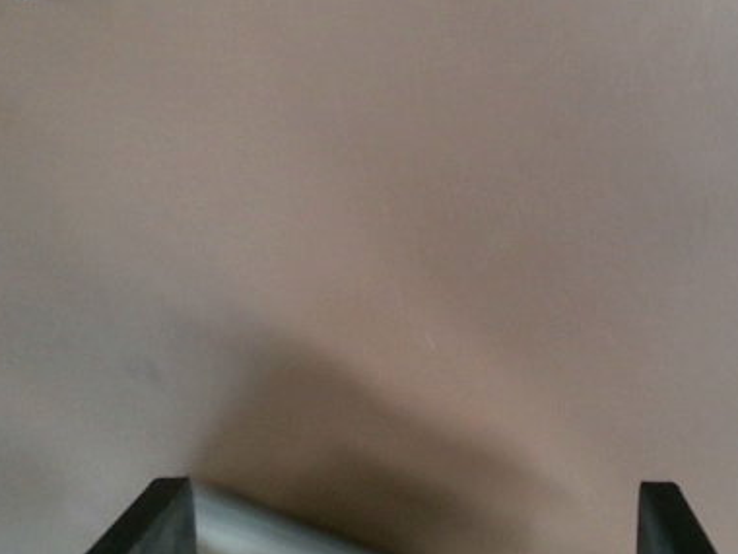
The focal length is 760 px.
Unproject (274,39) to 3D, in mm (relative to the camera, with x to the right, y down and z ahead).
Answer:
(-39, -99, 315)

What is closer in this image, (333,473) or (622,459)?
(622,459)

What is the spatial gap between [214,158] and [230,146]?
0.011m

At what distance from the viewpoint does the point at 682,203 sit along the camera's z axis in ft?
1.058

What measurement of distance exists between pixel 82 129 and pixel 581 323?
0.261 meters

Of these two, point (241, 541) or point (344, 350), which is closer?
point (344, 350)

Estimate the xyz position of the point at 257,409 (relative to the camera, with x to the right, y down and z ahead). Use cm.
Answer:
(-6.7, 8.1, 48.1)

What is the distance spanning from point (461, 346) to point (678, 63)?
191mm

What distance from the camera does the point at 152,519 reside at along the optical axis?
0.139 m

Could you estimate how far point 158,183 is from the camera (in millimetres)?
379

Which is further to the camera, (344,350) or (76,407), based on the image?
(76,407)

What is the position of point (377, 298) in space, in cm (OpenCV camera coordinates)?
(0.5, 1.1, 39.9)

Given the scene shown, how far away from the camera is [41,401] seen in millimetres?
517

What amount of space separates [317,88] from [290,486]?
30.3cm

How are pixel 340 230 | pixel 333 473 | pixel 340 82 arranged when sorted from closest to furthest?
pixel 340 82 < pixel 340 230 < pixel 333 473

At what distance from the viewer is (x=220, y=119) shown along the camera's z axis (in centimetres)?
34.7

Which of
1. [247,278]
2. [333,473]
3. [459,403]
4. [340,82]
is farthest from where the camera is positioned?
[333,473]

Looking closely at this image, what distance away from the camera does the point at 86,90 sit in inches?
13.86

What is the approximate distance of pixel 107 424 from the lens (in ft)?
1.710

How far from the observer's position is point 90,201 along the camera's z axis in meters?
0.395

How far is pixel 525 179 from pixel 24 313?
30.5cm

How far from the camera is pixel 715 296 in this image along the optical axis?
352mm

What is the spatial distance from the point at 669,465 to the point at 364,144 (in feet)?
0.889
